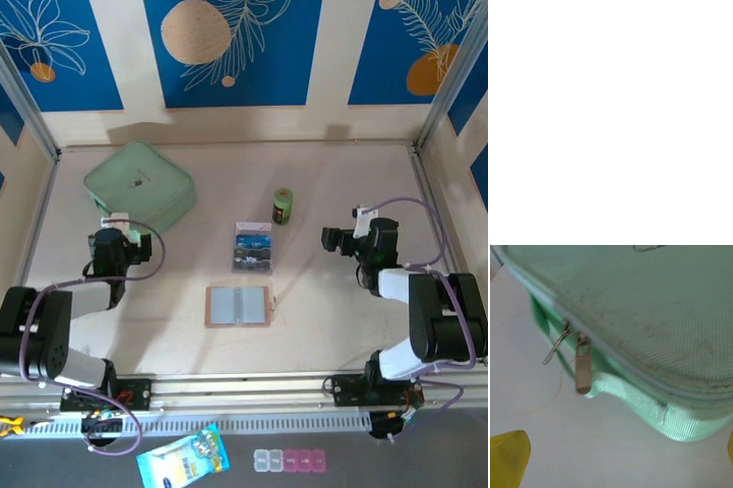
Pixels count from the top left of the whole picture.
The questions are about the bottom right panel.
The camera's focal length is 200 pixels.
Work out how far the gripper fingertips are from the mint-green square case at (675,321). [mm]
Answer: Approximately 65 mm.
